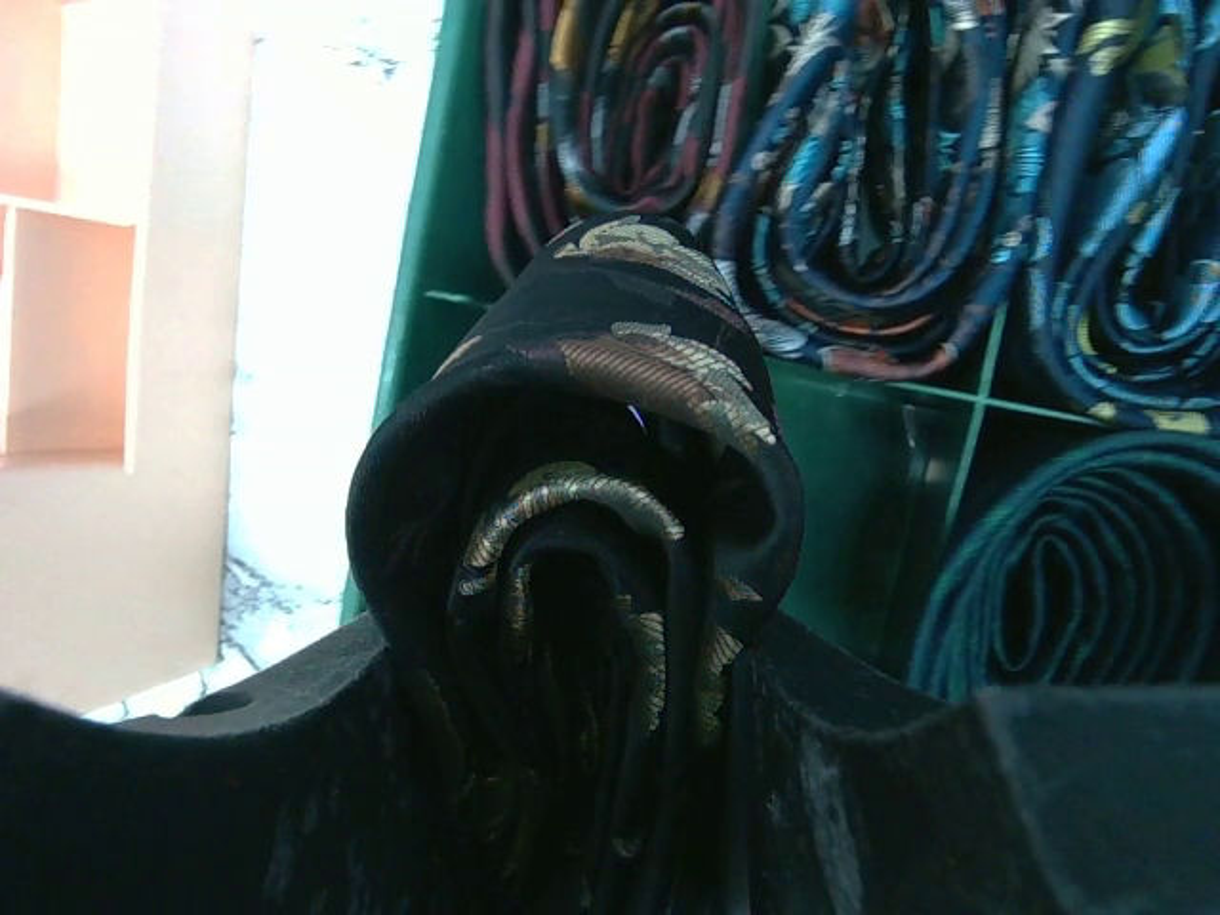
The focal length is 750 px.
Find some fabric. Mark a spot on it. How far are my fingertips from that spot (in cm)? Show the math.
Where the fingertips would meet: pixel (586, 561), depth ≈ 14.9 cm
Fabric: pixel (574, 515), depth ≈ 9.3 cm
Forward = object depth - fingertip depth = 9.3 - 14.9 = -5.6 cm
Right of the fingertips ≈ 0.1 cm
Down from the fingertips ≈ -1.3 cm
Straight-line distance = √(forward² + right² + down²) = √((-5.6)² + 0.1² + (-1.3)²) = 5.7 cm
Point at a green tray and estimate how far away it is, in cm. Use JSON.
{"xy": [900, 462], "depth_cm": 21.0}
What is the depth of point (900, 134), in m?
0.157
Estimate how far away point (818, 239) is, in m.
0.150
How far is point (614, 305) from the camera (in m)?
0.095
